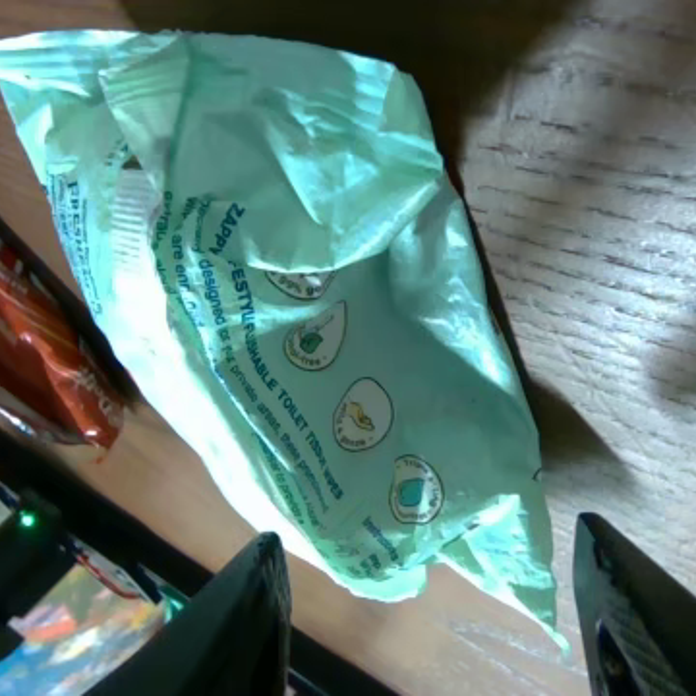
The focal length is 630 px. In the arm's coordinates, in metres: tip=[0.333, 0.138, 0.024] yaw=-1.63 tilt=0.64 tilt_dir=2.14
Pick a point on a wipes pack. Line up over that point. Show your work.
Wipes pack: at (260, 219)
Going straight down, the gripper lands at: (451, 512)
Error right in the image ≈ -0.029 m
Error up in the image ≈ 0.046 m
Image right, in the arm's axes = (cos(yaw), sin(yaw)) = (cos(-1.63), sin(-1.63)) = (-0.059, -0.998)
Image up, in the arm's axes = (-sin(yaw), cos(yaw)) = (0.998, -0.059)
Move = error right · image right + error up · image up = -0.029 · (-0.059, -0.998) + 0.046 · (0.998, -0.059) = (0.048, 0.026) m
Target = tip + move = (0.333, 0.138) + (0.048, 0.026) = (0.381, 0.164) m
Length of the move = √(0.048² + 0.026²) = 0.055 m
Lined up to begin with (within 0.02 m)? 0.055 ≥ 0.02, so no
